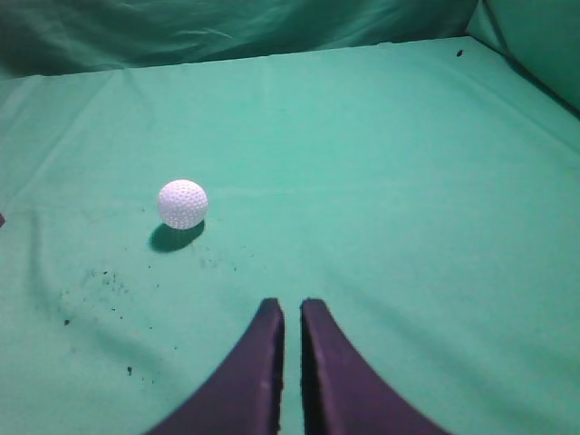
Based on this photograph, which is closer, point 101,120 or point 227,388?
point 227,388

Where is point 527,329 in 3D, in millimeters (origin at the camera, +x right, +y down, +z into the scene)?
(135, 73, 256)

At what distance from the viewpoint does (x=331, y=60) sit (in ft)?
2.00

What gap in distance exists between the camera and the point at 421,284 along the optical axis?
29.1 centimetres

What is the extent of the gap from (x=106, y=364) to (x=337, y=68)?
45.1 cm

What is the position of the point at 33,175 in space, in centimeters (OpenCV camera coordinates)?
(-26.5, -2.6, 45.9)

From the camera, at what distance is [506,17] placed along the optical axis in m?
0.53

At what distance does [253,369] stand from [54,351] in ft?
0.83

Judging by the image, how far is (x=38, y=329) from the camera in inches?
11.67

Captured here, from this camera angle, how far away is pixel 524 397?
22.7cm

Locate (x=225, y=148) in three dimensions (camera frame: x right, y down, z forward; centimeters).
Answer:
(-6.9, -5.5, 45.8)

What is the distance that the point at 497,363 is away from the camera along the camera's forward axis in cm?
24.3

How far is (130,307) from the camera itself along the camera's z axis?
303mm

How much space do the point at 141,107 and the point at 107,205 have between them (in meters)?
0.20

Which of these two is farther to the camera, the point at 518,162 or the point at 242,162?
the point at 242,162

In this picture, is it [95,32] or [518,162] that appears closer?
[518,162]

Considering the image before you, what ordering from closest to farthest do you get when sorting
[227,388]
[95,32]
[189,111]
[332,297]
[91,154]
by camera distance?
[227,388], [332,297], [91,154], [189,111], [95,32]

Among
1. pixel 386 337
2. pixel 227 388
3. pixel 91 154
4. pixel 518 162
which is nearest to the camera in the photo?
pixel 227 388

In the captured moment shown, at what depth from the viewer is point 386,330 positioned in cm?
26.7

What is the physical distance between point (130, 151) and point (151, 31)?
0.912 feet

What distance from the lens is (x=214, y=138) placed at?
1.564 feet

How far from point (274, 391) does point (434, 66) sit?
53.9cm

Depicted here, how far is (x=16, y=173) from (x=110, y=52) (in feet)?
0.99
